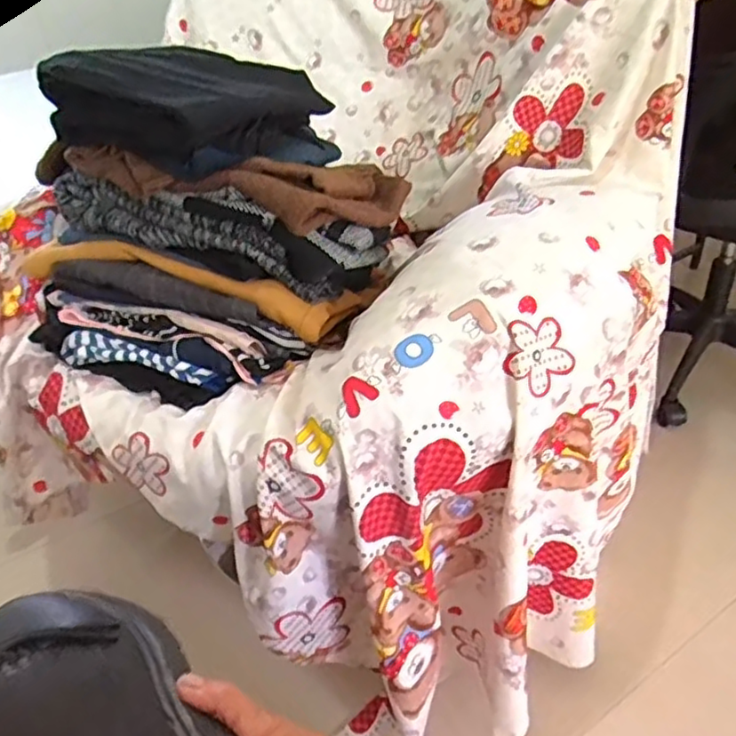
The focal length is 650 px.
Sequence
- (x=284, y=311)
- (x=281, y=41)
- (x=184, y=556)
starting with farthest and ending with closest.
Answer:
(x=184, y=556) → (x=281, y=41) → (x=284, y=311)

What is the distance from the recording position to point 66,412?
75.4 cm

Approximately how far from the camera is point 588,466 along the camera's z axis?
26.95 inches

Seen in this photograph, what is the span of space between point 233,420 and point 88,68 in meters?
0.37

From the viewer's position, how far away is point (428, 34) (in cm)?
91.4

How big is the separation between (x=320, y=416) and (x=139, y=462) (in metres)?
0.24

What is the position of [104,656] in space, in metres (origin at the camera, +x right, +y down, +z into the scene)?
(-0.151, 0.166, 0.374)

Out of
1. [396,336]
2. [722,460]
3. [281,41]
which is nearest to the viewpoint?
[396,336]

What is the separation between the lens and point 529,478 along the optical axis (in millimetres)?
678

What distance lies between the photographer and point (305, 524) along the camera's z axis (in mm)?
684

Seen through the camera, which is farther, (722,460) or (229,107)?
(722,460)

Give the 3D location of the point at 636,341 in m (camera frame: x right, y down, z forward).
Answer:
(0.315, -0.031, 0.762)

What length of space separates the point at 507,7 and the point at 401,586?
72.4cm

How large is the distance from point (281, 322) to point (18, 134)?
29.10 inches

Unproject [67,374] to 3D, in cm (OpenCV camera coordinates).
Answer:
(-35.3, 0.8, 76.3)

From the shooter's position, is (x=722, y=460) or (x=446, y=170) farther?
(x=722, y=460)

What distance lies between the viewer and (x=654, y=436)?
1.21 metres

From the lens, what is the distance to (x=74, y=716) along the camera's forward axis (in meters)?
0.31

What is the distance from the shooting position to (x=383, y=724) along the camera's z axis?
826mm

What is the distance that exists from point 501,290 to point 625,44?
1.215 ft

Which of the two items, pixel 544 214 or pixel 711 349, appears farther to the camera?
pixel 711 349

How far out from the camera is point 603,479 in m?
0.80

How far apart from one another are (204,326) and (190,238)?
0.10 meters
